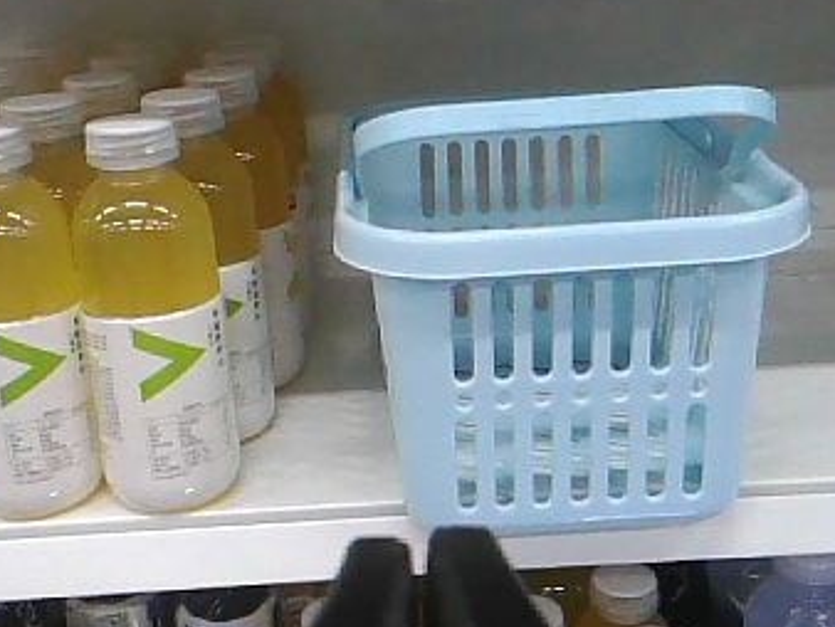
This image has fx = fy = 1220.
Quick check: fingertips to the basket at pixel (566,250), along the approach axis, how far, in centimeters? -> 34.6
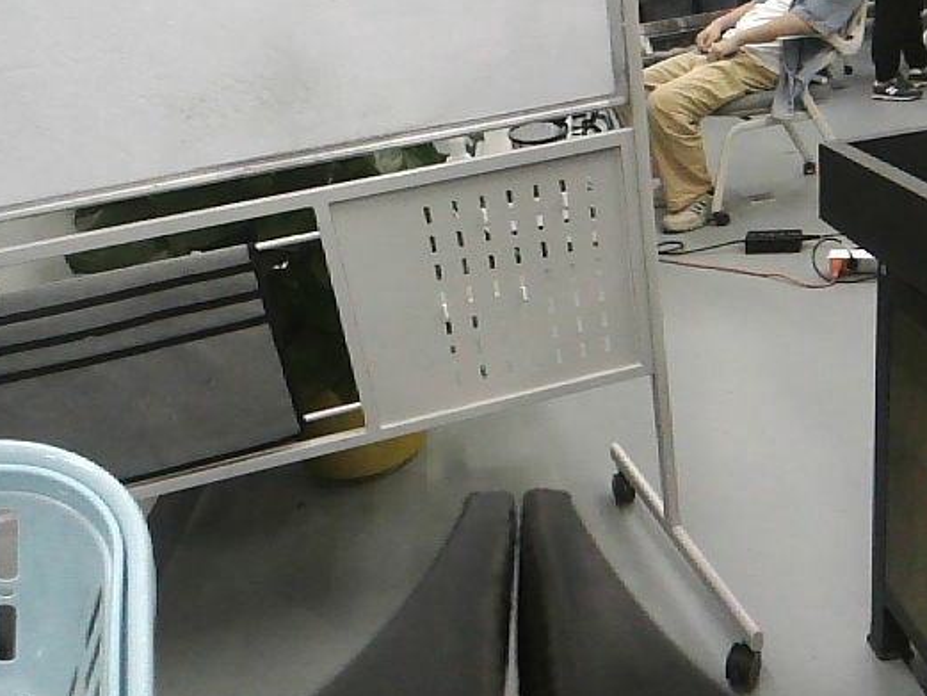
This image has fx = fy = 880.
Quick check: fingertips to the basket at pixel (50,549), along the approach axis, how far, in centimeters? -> 16.7
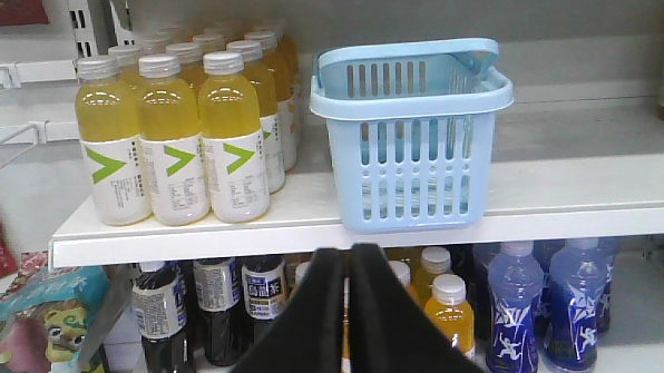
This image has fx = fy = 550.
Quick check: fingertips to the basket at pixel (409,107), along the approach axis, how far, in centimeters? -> 37.6
